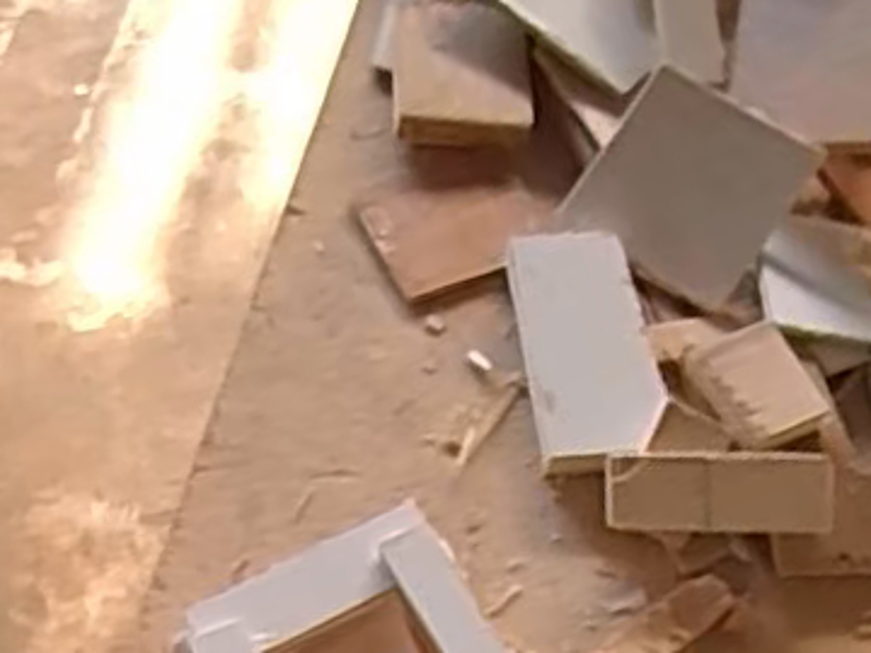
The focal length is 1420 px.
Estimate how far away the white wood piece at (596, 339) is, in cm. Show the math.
Opposite edges: (554, 231), (602, 471)
Actual size ≈ 9.6 cm
Size in the image = √((602 − 554)² + (471 − 231)²) = 245 px
Depth = focal length × actual size / size in the image = 1420 × 9.6 / 245 = 55.6 cm
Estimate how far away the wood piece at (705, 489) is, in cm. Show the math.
Opposite edges: (604, 493), (834, 493)
Actual size ≈ 8.3 cm
Size in the image = 834 − 604 = 230 px
Depth = focal length × actual size / size in the image = 1420 × 8.3 / 230 = 51.2 cm
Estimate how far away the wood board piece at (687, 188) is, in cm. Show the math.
Opposite edges: (585, 167), (757, 273)
Actual size ≈ 8.5 cm
Size in the image = √((757 − 585)² + (273 − 167)²) = 202 px
Depth = focal length × actual size / size in the image = 1420 × 8.5 / 202 = 59.8 cm
